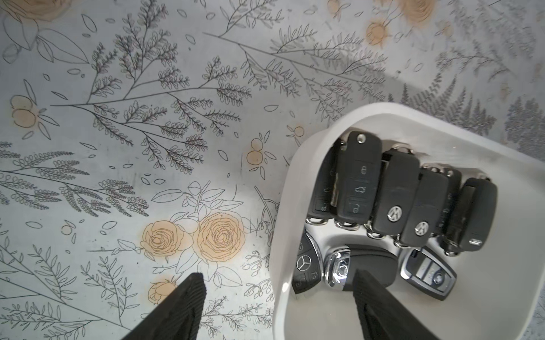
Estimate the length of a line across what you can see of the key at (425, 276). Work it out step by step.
Real size ≈ 3.7 cm
Endpoints: (417, 288), (439, 257)
Size in the image = √((439 - 417)² + (288 - 257)²) = 38 px
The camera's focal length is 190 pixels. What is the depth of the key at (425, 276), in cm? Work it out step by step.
Depth = focal length × real size / size in the image = 190 × 3.7 / 38 = 18.5 cm
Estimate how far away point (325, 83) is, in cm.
16.2
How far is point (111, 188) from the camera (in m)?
0.13
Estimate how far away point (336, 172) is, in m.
0.15
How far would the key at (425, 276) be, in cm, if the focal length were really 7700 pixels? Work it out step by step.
Depth = focal length × real size / size in the image = 7700 × 3.7 / 38 = 749.7 cm
